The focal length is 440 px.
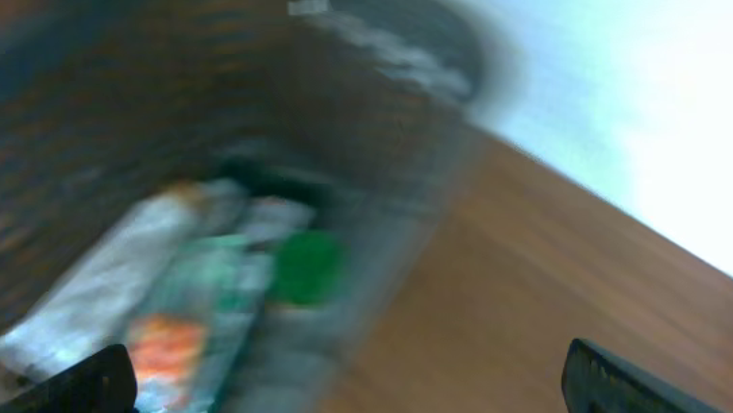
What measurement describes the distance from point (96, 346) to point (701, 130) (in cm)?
65.2

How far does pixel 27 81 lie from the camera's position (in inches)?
11.94

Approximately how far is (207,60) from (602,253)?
524mm

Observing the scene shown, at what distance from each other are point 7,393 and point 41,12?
30.9 centimetres

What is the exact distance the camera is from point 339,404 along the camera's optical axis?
44.1cm

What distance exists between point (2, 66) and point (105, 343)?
9.83 inches

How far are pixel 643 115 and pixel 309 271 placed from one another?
16.46 inches

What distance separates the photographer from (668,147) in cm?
51.6

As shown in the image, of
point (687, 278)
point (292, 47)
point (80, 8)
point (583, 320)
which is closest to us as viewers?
point (80, 8)

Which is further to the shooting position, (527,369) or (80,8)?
(527,369)

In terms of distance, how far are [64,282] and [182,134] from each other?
18.4 centimetres

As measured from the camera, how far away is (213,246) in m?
0.445

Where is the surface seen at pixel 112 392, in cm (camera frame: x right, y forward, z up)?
(-5.0, 8.4, -3.7)

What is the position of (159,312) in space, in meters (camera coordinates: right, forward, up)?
(-0.198, 0.410, -0.101)

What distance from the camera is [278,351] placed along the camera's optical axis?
1.413 feet

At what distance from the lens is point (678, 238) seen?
0.587 m

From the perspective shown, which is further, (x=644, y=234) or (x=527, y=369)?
(x=644, y=234)

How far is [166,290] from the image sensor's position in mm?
422

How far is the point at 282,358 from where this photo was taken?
1.407ft

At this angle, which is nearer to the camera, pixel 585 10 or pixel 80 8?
pixel 80 8

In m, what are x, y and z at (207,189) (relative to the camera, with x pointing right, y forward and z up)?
(-0.182, 0.494, 0.019)

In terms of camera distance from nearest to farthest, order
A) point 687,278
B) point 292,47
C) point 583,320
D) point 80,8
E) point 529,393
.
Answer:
point 80,8, point 292,47, point 529,393, point 583,320, point 687,278

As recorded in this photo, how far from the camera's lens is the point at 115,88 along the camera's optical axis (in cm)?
36.8
